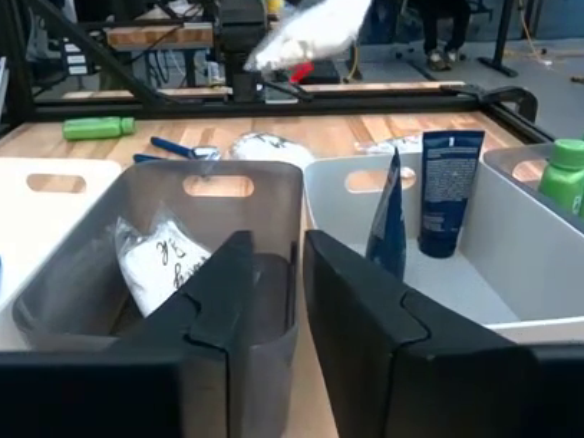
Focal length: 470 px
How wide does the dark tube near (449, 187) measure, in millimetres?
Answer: Maybe 38 mm.
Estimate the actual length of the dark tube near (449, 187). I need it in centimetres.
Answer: About 10.1 cm, I think.
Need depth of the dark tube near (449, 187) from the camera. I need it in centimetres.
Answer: Estimated at 35.5 cm.
